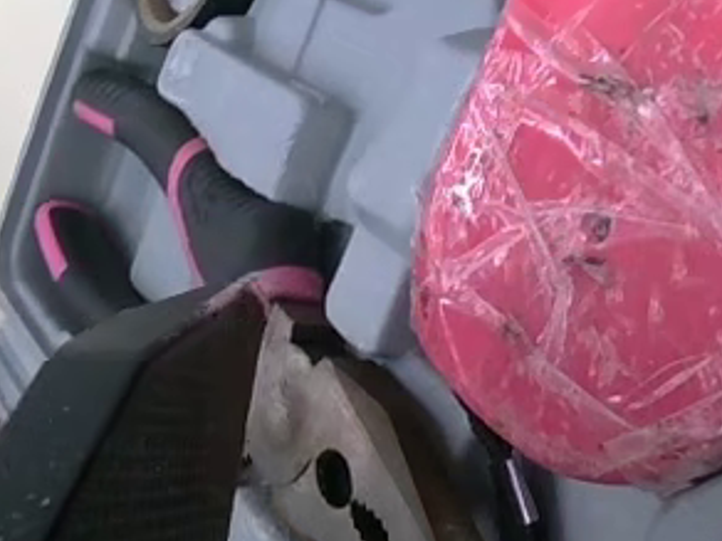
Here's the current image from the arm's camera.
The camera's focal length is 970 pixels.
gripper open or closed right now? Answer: It looks at least partly open, since there's a gap between the dark fingers.
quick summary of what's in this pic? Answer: A close-up of a grey molded tool tray with black and pink handled pliers and a rounded pink object covered in clear tape, with a dark gripper in the foreground.
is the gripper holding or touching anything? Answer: Its fingers are around the metal head of the pliers, but it's not clear whether they're actually gripping it.
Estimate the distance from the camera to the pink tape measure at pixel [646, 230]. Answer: 8.8 cm
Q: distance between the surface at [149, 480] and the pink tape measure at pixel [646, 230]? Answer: 4.8 cm
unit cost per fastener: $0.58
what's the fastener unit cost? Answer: $0.58 each
